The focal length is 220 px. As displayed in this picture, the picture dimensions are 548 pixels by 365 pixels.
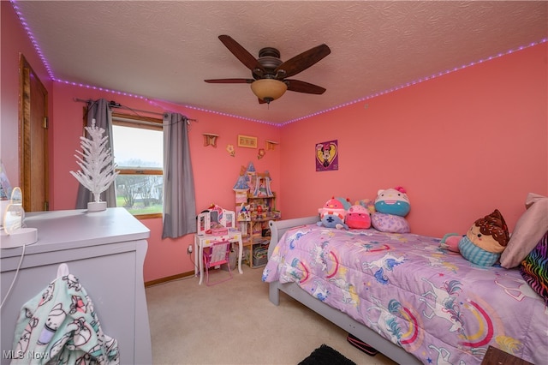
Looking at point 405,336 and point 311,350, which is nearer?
point 405,336

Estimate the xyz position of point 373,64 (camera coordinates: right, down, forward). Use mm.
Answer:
(899, -1061, 2025)

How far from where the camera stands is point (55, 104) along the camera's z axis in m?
2.36

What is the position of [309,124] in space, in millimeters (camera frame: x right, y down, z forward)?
(566, -920, 3576)

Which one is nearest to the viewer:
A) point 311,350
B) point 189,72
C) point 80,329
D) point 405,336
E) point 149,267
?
point 80,329

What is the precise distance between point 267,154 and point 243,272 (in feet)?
6.47

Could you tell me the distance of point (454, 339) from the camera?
1.21m

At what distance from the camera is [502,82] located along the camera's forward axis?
6.14ft

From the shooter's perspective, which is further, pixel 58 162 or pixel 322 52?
pixel 58 162

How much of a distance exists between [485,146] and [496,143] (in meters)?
0.07

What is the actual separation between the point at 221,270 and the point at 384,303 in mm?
2458

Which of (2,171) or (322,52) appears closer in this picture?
(2,171)

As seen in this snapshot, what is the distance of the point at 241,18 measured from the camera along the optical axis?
147cm

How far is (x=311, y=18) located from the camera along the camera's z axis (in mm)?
1461

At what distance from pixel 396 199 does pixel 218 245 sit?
89.7 inches

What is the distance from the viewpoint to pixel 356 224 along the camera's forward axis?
2.53 metres

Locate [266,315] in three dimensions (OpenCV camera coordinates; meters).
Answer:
(-0.07, 1.31, 2.22)

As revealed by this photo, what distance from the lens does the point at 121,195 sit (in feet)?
9.27

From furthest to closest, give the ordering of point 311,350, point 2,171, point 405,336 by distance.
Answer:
point 311,350 > point 405,336 > point 2,171

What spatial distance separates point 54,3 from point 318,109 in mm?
2738

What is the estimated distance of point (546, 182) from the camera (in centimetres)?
169

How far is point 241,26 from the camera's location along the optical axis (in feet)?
5.04

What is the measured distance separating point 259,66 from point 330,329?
2263 millimetres
